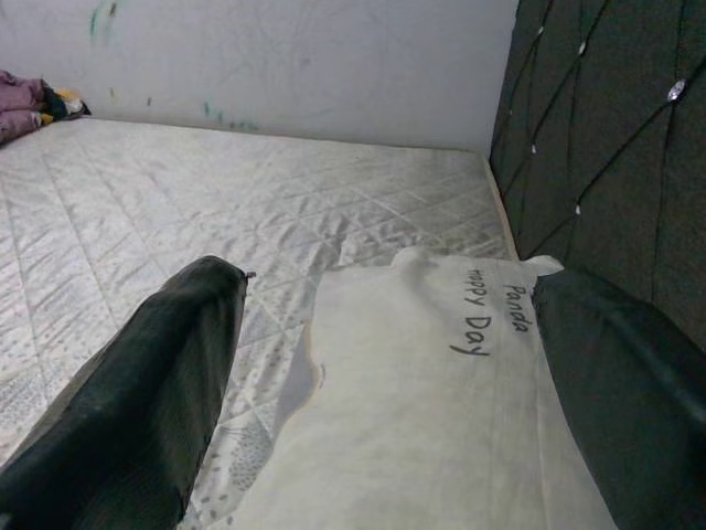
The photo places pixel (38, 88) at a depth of 1318 mm.
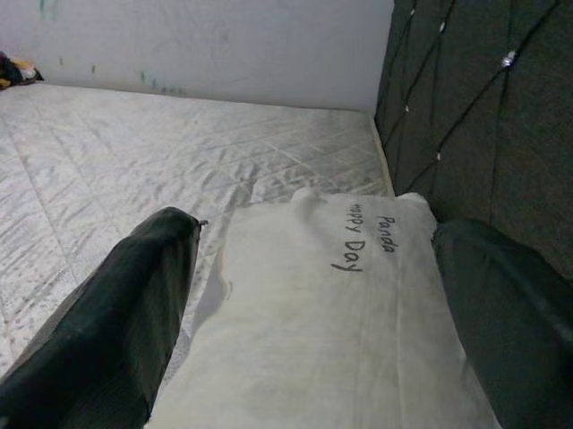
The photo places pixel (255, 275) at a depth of 412 mm.
